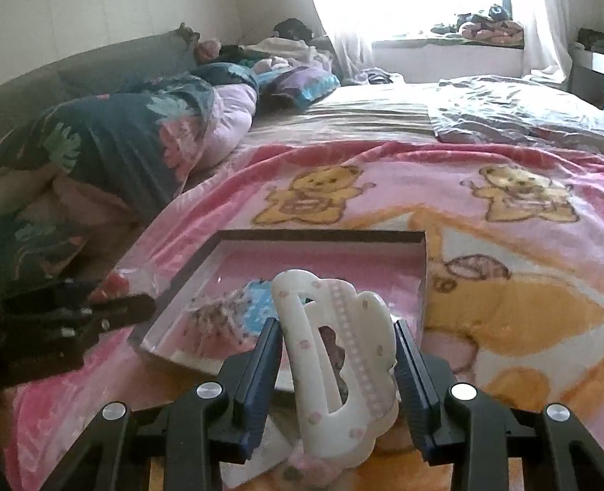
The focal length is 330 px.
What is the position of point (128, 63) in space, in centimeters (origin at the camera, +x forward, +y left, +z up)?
(142.8, 98.7, 99.4)

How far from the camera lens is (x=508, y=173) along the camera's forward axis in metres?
0.52

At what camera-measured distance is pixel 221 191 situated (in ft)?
2.20

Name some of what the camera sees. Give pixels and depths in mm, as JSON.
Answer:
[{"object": "folded quilt", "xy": [125, 137], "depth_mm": 531}]

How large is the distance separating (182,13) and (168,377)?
8.271 feet

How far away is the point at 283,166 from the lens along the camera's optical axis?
0.71 metres

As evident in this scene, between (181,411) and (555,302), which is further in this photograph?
(555,302)

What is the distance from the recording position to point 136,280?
0.647ft

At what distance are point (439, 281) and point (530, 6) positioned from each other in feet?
9.33

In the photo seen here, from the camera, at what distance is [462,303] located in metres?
0.32

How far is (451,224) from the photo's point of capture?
1.423 ft

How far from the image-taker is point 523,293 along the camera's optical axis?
30.0 centimetres

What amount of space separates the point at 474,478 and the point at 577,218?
51.1 centimetres

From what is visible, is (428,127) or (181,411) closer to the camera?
(181,411)

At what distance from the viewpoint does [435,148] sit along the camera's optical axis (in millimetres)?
642

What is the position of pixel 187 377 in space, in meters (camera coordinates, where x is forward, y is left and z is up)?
(0.300, 0.119, -0.133)

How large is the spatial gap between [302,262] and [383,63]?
259.9cm

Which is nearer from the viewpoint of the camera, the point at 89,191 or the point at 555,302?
the point at 555,302
